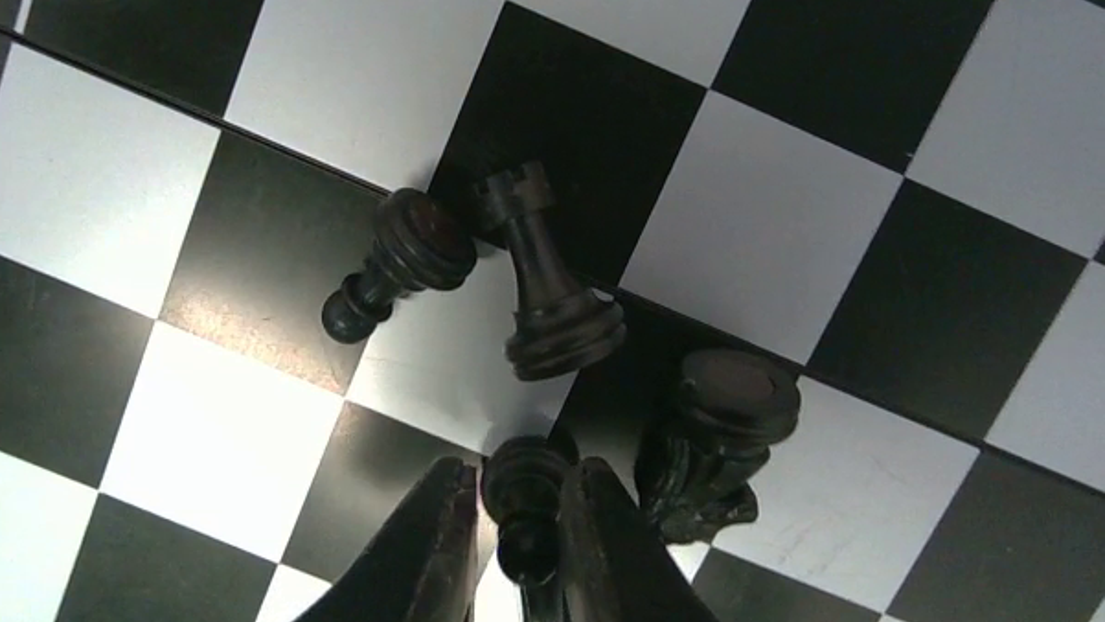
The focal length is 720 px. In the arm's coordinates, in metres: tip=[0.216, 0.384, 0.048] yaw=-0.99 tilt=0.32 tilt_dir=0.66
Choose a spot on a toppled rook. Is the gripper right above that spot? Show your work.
Toppled rook: pixel (545, 286)
Going straight down, the gripper lands at: (528, 468)
Gap right in the picture ≈ 0.003 m
Gap up in the picture ≈ 0.026 m
Picture right, in the arm's axes = (cos(yaw), sin(yaw)) = (cos(-0.99), sin(-0.99)) = (0.549, -0.836)
Picture up, in the arm's axes = (-sin(yaw), cos(yaw)) = (0.836, 0.549)
Move = gap right × picture right + gap up × picture up = 0.003 × (0.549, -0.836) + 0.026 × (0.836, 0.549) = (0.023, 0.012) m
New position = tip + move = (0.216, 0.384) + (0.023, 0.012) = (0.239, 0.396) m
Distance to move = √(0.023² + 0.012²) = 0.026 m
Lined up (within 0.02 m)? 0.026 ≥ 0.02, so no
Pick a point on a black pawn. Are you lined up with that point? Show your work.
Black pawn: pixel (526, 503)
Going straight down, the gripper lands at: (528, 468)
Gap right in the picture ≈ 0.000 m
Gap up in the picture ≈ -0.004 m
Picture right, in the arm's axes = (cos(yaw), sin(yaw)) = (cos(-0.99), sin(-0.99)) = (0.549, -0.836)
Picture up, in the arm's axes = (-sin(yaw), cos(yaw)) = (0.836, 0.549)
Move = gap right × picture right + gap up × picture up = 0.000 × (0.549, -0.836) + (-0.004) × (0.836, 0.549) = (-0.003, -0.002) m
New position = tip + move = (0.216, 0.384) + (-0.003, -0.002) = (0.213, 0.382) m
Distance to move = √((-0.003)² + (-0.002)²) = 0.004 m
Lined up (within 0.02 m)? 0.004 < 0.02, so yes
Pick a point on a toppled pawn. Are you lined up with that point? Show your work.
Toppled pawn: pixel (398, 262)
Going straight down, the gripper lands at: (528, 468)
Gap right in the picture ≈ -0.016 m
Gap up in the picture ≈ 0.030 m
Picture right, in the arm's axes = (cos(yaw), sin(yaw)) = (cos(-0.99), sin(-0.99)) = (0.549, -0.836)
Picture up, in the arm's axes = (-sin(yaw), cos(yaw)) = (0.836, 0.549)
Move = gap right × picture right + gap up × picture up = -0.016 × (0.549, -0.836) + 0.030 × (0.836, 0.549) = (0.016, 0.030) m
New position = tip + move = (0.216, 0.384) + (0.016, 0.030) = (0.232, 0.414) m
Distance to move = √(0.016² + 0.030²) = 0.034 m
Lined up (within 0.02 m)? 0.034 ≥ 0.02, so no
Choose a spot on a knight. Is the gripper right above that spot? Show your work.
Knight: pixel (717, 438)
Going straight down, the gripper lands at: (528, 468)
Gap right in the picture ≈ 0.026 m
Gap up in the picture ≈ 0.005 m
Picture right, in the arm's axes = (cos(yaw), sin(yaw)) = (cos(-0.99), sin(-0.99)) = (0.549, -0.836)
Picture up, in the arm's axes = (-sin(yaw), cos(yaw)) = (0.836, 0.549)
Move = gap right × picture right + gap up × picture up = 0.026 × (0.549, -0.836) + 0.005 × (0.836, 0.549) = (0.018, -0.019) m
New position = tip + move = (0.216, 0.384) + (0.018, -0.019) = (0.234, 0.365) m
Distance to move = √(0.018² + (-0.019)²) = 0.026 m
Lined up (within 0.02 m)? 0.026 ≥ 0.02, so no
